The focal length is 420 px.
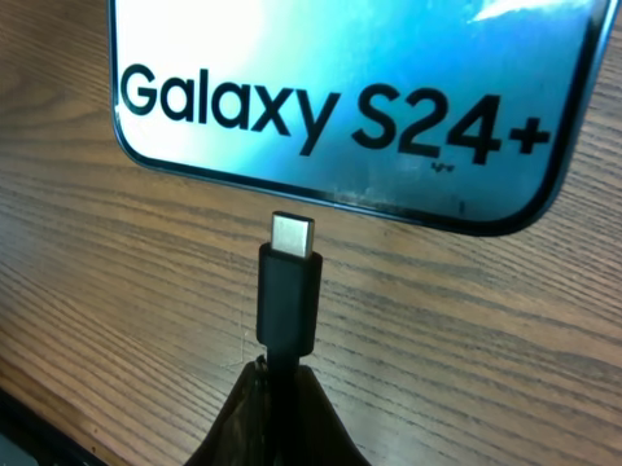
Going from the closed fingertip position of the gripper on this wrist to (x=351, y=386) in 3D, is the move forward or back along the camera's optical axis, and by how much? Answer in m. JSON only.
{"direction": "forward", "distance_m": 0.120}

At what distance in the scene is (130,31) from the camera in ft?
0.212

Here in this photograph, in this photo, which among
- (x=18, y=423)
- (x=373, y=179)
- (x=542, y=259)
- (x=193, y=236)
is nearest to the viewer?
(x=373, y=179)

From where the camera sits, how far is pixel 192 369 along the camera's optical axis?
0.783 feet

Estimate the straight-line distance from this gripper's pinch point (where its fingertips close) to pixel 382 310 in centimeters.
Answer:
12.0

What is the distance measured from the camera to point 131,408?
25.2cm

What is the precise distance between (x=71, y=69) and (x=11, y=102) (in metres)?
0.054

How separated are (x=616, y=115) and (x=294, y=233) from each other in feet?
0.559

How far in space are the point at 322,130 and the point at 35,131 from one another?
27.0 centimetres

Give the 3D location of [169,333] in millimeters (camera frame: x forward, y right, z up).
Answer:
(241, -83, -59)

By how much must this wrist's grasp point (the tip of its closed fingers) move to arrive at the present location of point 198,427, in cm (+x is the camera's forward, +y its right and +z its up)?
(14.5, -6.0, -7.9)

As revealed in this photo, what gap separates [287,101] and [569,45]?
0.118 feet

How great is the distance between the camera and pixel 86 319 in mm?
257

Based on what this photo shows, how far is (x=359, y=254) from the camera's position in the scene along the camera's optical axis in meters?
0.209

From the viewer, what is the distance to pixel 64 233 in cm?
25.8

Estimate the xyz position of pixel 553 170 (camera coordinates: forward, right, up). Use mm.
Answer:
(56, 31, 8)

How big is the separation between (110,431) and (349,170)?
0.271m

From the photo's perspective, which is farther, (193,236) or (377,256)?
(193,236)

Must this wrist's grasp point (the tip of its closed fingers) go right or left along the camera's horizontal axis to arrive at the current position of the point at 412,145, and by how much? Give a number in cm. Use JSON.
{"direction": "right", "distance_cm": 1.9}

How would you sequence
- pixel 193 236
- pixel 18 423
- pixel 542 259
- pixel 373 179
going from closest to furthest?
1. pixel 373 179
2. pixel 542 259
3. pixel 193 236
4. pixel 18 423

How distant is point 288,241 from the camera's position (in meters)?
0.079

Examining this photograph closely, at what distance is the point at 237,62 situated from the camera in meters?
0.062

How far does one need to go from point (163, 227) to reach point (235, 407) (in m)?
0.184

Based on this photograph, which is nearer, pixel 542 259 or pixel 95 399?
pixel 542 259

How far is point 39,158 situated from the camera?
259 mm

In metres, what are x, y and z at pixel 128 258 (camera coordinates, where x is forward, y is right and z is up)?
(0.246, -0.109, -0.015)

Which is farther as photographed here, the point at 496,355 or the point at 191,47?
the point at 496,355
